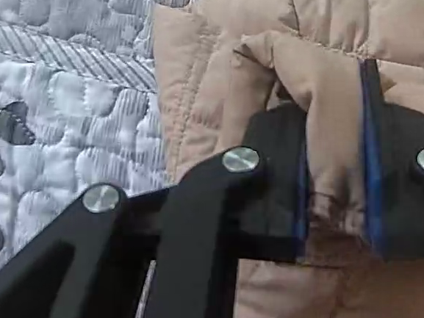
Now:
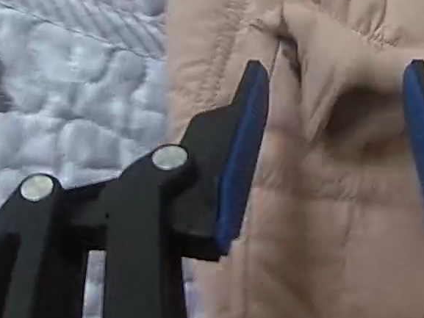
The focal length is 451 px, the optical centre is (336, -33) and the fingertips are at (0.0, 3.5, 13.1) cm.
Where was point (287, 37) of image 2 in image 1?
[257, 57]
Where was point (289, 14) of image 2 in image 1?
[263, 38]
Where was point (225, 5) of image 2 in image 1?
[198, 32]
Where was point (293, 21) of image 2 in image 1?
[260, 42]
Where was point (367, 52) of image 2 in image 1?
[335, 65]
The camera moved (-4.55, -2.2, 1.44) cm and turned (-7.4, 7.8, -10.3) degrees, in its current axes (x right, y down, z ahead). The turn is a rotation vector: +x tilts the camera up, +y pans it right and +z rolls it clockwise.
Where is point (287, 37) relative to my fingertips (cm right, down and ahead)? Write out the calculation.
Same point in image 1: (257, 57)
Lens distortion: small
Without the rotation = (257, 57) rotated by (7.4, -7.8, 10.3) degrees = (184, -21)
Disparity in x = 184 - 287 = -103 px
Pixels from centre = 184 - 336 = -152 px
Depth = (focal length * move right - pixels from centre * move ahead) / disparity = (451 * (-4.55) - (-152) * 1.44) / (-103) = (-2052.05 - (-218.88)) / (-103) = -1833.17 / (-103) = 17.8 cm
Right of the camera = (x - centre x) * depth / focal length = (287 - 336) * 17.8 / 451 = -1.9 cm
Down from the camera = (y - centre y) * depth / focal length = (37 - (-33)) * 17.8 / 451 = 2.8 cm
From the fingertips = (right, down, depth) - fingertips = (-1.9, 2.8, 17.8) - (0.0, 3.5, 13.1) = (-1.9, -0.7, 4.7) cm
Would the fingertips close on that exact spot? no
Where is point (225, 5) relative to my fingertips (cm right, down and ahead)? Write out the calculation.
Same point in image 1: (198, 32)
Lens distortion: small
Without the rotation = (198, 32) rotated by (7.4, -7.8, 10.3) degrees = (124, -57)
Disparity in x = 124 - 225 = -101 px
Pixels from centre = 124 - 336 = -212 px
Depth = (focal length * move right - pixels from centre * move ahead) / disparity = (451 * (-4.55) - (-212) * 1.44) / (-101) = (-2052.05 - (-305.28)) / (-101) = -1746.77 / (-101) = 17.3 cm
Right of the camera = (x - centre x) * depth / focal length = (225 - 336) * 17.3 / 451 = -4.3 cm
Down from the camera = (y - centre y) * depth / focal length = (5 - (-33)) * 17.3 / 451 = 1.5 cm
From the fingertips = (right, down, depth) - fingertips = (-4.3, 1.5, 17.3) - (0.0, 3.5, 13.1) = (-4.3, -2.0, 4.2) cm
Would the fingertips close on that exact spot? no
